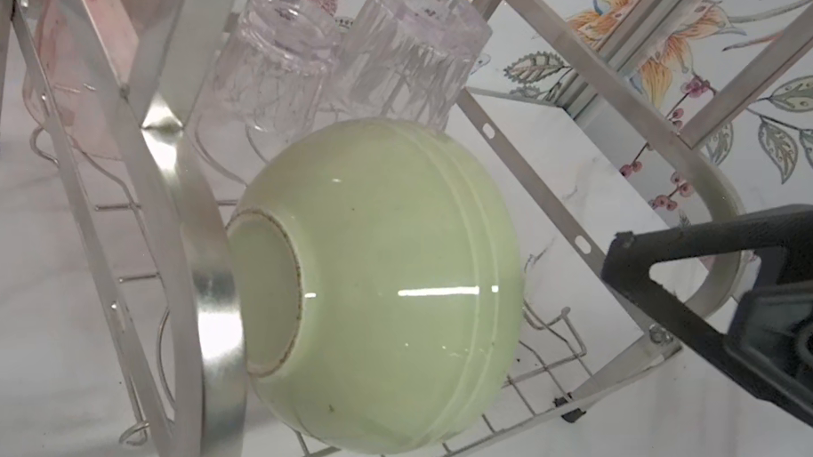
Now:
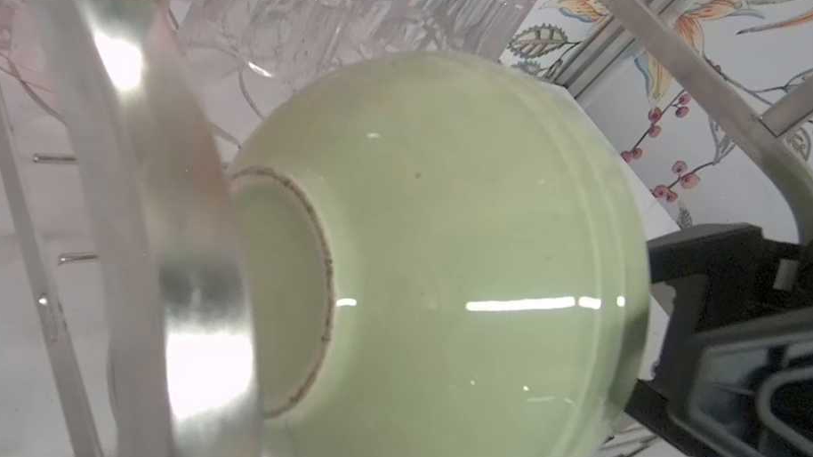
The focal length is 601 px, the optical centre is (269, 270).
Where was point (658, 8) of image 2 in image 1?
[646, 31]
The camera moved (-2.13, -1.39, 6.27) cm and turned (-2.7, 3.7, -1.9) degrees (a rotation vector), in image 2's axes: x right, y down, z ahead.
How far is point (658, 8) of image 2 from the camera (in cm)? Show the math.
In image 1: (646, 31)
Lens distortion: small, but non-square pixels can throw off triangulation
Estimated depth ≈ 69.4 cm
